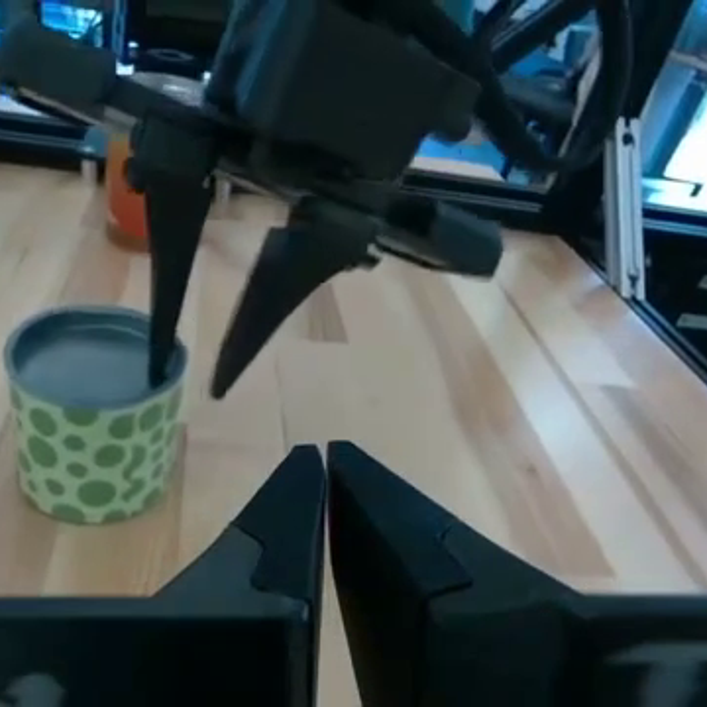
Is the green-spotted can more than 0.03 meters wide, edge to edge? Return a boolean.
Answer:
True
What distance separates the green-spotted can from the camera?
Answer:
0.209 meters
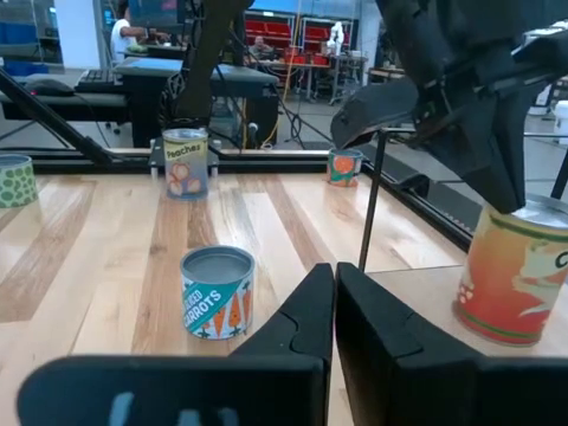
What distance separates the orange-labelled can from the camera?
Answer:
0.271 meters
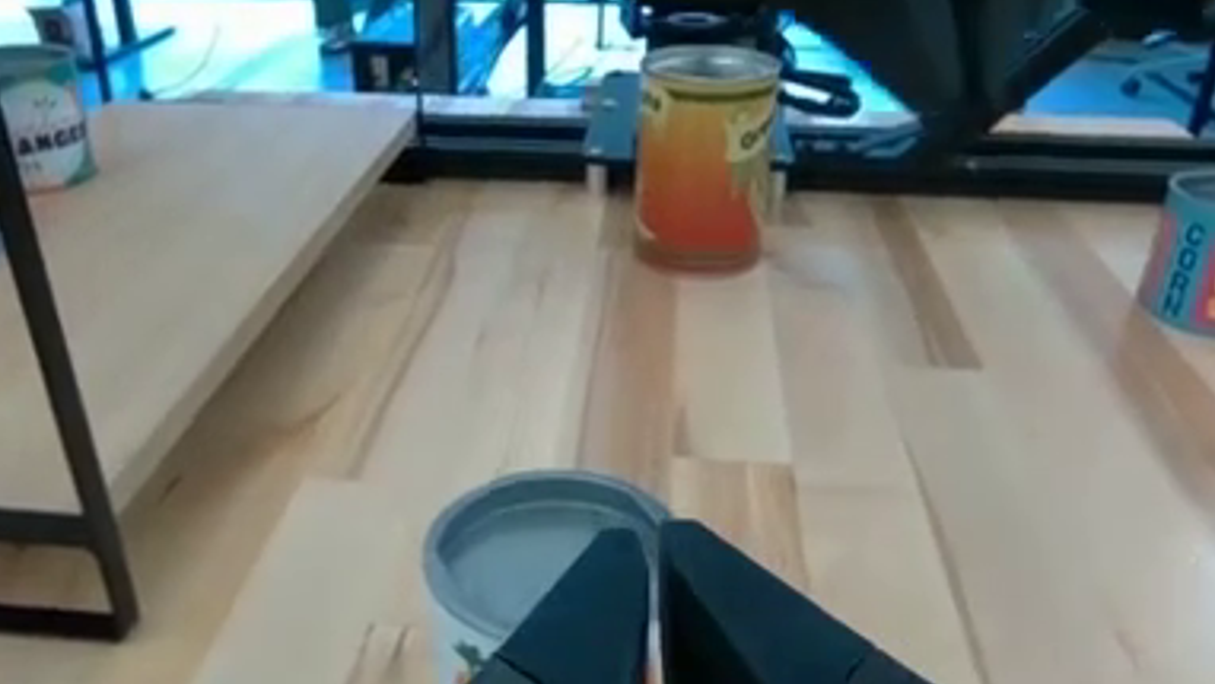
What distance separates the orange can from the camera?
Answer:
0.488 meters
